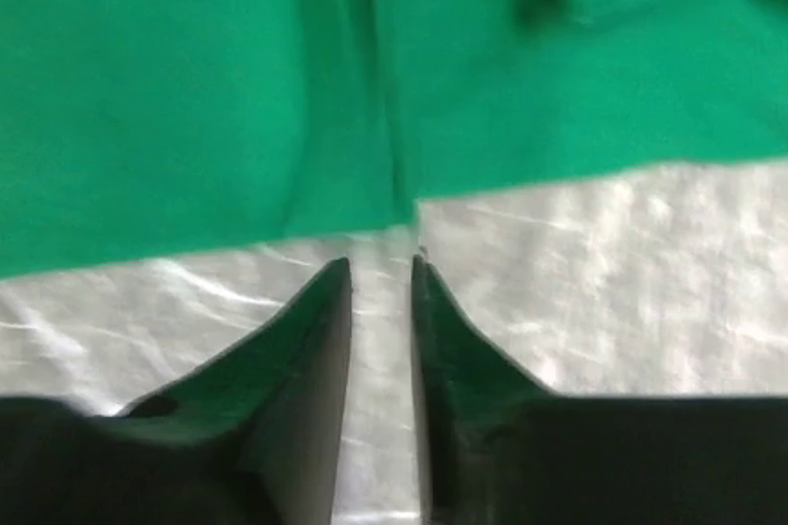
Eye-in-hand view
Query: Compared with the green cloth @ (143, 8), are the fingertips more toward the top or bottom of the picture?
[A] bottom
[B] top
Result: A
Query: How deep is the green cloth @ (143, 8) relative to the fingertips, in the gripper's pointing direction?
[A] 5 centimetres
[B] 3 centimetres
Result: A
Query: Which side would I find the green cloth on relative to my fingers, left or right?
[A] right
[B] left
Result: B
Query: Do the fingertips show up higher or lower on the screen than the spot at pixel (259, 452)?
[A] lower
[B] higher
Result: B
